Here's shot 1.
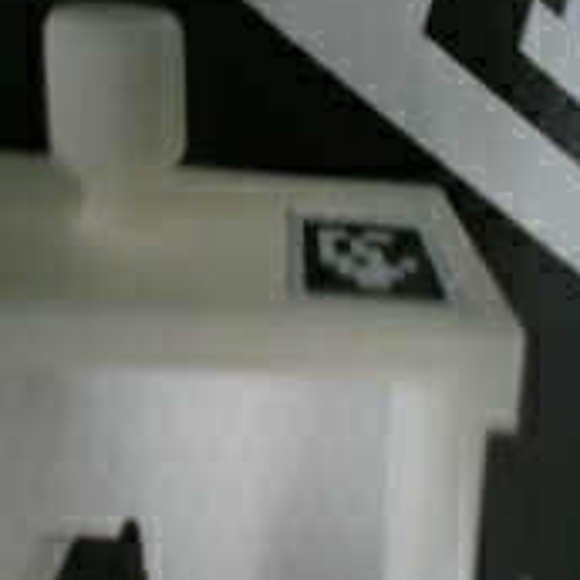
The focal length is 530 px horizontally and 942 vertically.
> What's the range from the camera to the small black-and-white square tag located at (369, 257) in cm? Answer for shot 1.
Around 8.3cm.
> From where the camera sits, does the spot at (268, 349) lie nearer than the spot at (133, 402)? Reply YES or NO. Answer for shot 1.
YES
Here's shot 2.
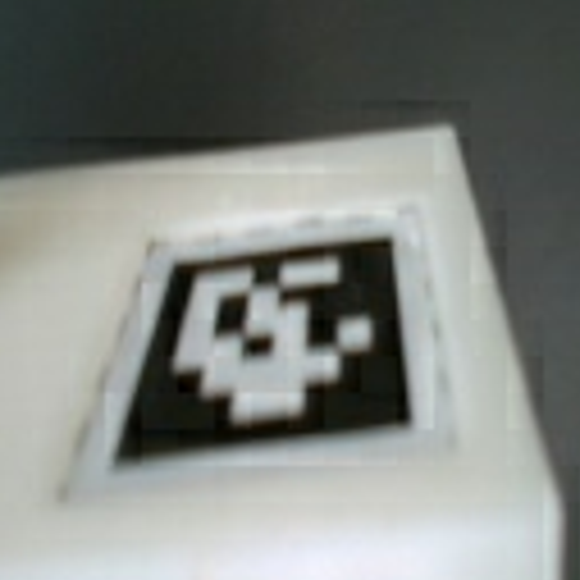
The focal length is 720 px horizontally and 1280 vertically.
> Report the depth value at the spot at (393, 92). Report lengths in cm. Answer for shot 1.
It's roughly 10.6cm from the lens.
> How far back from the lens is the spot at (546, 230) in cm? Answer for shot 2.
Around 15.5cm.
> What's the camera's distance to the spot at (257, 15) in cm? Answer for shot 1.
The depth is 10.4cm.
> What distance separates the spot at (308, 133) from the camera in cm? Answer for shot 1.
I'd estimate 10.8cm.
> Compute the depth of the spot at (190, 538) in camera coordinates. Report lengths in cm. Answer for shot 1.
It's about 12.4cm away.
